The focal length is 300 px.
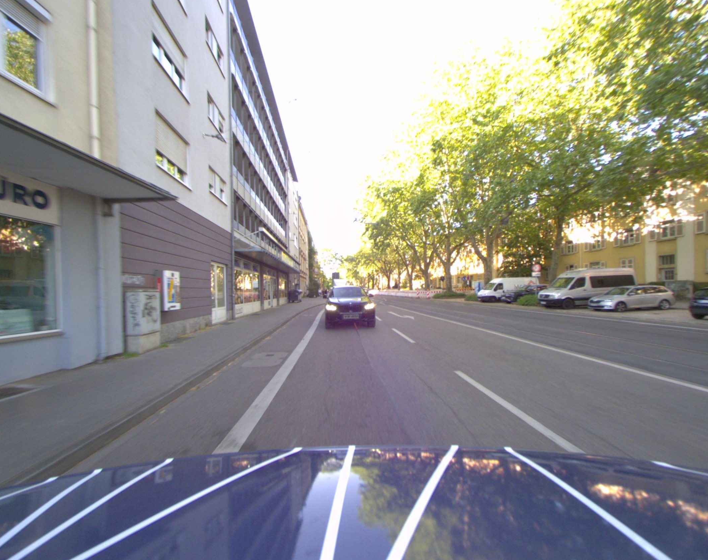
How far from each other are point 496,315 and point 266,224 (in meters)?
16.4

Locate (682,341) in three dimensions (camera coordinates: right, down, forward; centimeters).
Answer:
(865, 164, 800)

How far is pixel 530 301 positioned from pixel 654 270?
13707 millimetres

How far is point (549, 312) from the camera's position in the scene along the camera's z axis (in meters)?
17.3

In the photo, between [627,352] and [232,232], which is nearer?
[627,352]

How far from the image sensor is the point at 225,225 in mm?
13052

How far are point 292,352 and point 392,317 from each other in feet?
28.9

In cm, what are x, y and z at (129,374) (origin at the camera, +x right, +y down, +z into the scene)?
(-417, 175, 552)

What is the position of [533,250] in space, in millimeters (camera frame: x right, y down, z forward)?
(23074, -3722, 39557)

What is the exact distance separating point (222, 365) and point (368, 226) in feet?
157

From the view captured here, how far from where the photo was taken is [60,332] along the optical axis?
5078 mm

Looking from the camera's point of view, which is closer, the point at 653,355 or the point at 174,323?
the point at 653,355

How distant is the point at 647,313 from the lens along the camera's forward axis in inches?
637

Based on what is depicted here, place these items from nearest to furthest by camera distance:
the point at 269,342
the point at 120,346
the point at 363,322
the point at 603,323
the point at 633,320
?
1. the point at 120,346
2. the point at 269,342
3. the point at 363,322
4. the point at 603,323
5. the point at 633,320

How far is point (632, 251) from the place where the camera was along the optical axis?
2903 cm

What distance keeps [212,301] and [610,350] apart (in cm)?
1243

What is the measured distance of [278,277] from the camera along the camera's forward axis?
26.2m

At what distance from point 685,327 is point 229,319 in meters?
17.4

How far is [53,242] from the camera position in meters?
5.12

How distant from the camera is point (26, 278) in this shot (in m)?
5.67

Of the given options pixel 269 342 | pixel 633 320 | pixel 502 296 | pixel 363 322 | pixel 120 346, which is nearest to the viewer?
pixel 120 346

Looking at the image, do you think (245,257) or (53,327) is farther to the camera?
(245,257)

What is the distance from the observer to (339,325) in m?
11.3
